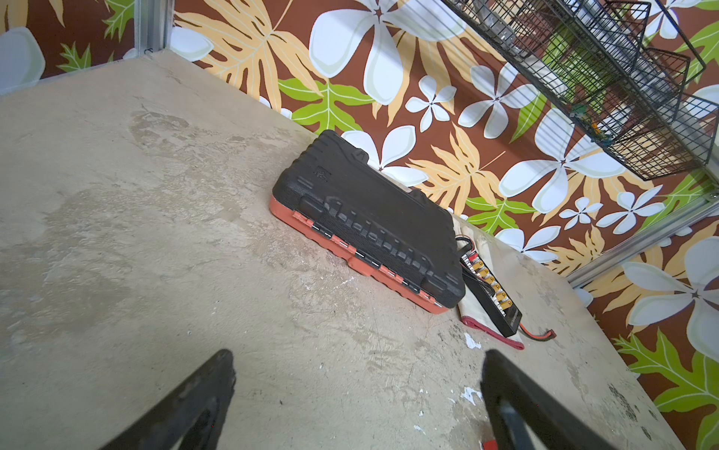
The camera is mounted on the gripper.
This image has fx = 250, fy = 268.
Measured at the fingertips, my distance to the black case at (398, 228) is 0.243 meters.
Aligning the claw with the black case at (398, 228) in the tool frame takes 0.056 meters right and 0.066 meters down.
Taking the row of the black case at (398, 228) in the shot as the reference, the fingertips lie below it.
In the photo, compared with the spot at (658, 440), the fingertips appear higher.
